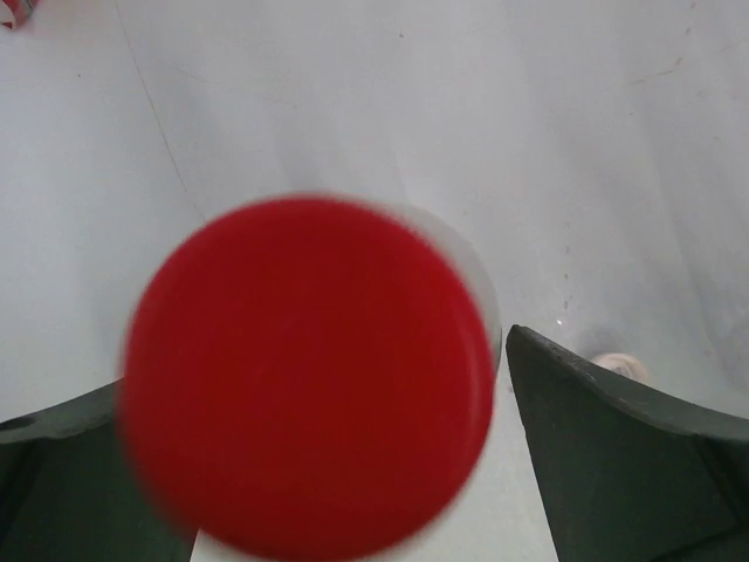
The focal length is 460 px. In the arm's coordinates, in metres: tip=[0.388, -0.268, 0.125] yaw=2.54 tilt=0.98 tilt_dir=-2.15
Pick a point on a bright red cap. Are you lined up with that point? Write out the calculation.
Bright red cap: pixel (308, 386)
Spot straight below the gripper: (372, 338)
Error right in the image ≈ -0.005 m
Error up in the image ≈ -0.006 m
Image right, in the arm's axes = (cos(yaw), sin(yaw)) = (cos(2.54), sin(2.54)) = (-0.824, 0.566)
Image up, in the arm's axes = (-sin(yaw), cos(yaw)) = (-0.566, -0.824)
Move = error right * image right + error up * image up = -0.005 * (-0.824, 0.566) + (-0.006) * (-0.566, -0.824) = (0.008, 0.002) m
Target = tip + move = (0.388, -0.268) + (0.008, 0.002) = (0.396, -0.266) m
Distance to move = sqrt(0.008^2 + 0.002^2) = 0.008 m
Lined up (within 0.02 m)? 0.008 < 0.02, so yes
